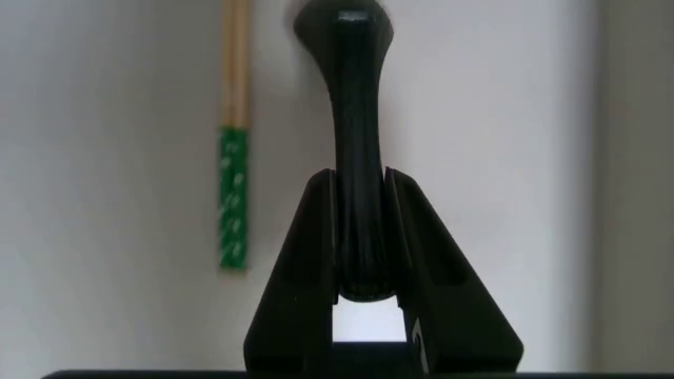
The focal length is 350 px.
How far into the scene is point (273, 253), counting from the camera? 19.3 cm
